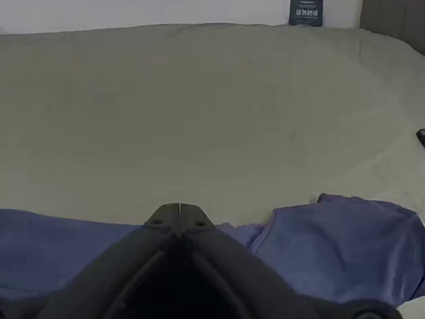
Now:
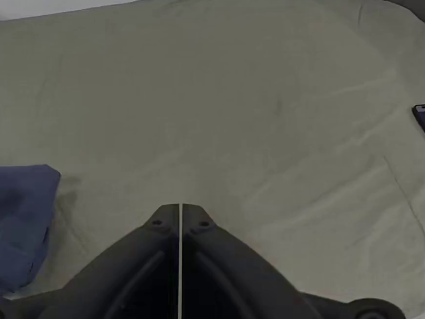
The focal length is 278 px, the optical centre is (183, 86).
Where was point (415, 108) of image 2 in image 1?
[420, 132]
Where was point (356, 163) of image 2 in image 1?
[369, 183]
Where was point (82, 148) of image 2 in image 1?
[93, 164]
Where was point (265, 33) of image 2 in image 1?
[271, 62]
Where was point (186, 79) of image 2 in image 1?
[197, 102]
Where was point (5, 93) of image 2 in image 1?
[7, 104]
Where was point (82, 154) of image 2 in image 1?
[93, 171]
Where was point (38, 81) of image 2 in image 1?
[42, 95]
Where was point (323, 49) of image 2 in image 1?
[328, 78]
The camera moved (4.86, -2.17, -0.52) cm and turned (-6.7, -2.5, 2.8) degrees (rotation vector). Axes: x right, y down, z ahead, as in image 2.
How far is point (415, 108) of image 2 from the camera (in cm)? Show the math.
Match in image 1: (420, 132)
Lens distortion: too large to triangulate
Estimated depth ≈ 41.5 cm
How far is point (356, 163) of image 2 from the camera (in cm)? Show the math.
Match in image 1: (369, 183)
Lens distortion: too large to triangulate
Estimated depth ≈ 35.4 cm
